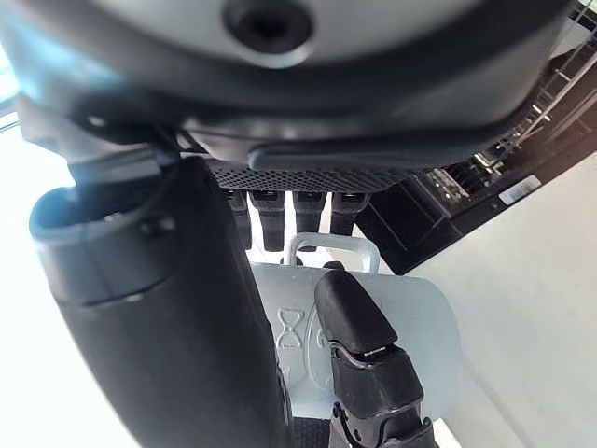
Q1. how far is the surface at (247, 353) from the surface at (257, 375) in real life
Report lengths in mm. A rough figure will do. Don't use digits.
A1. Eight millimetres

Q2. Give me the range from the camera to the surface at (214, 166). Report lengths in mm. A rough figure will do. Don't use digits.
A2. Seventy-two millimetres

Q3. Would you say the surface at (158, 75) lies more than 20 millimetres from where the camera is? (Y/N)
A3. Y

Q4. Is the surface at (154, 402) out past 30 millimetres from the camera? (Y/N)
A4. Y

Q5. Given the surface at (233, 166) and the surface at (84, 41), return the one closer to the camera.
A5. The surface at (84, 41)

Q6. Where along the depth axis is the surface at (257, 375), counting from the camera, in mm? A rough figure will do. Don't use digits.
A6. Seventy-two millimetres

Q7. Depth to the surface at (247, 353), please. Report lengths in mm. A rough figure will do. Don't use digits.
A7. Sixty-eight millimetres

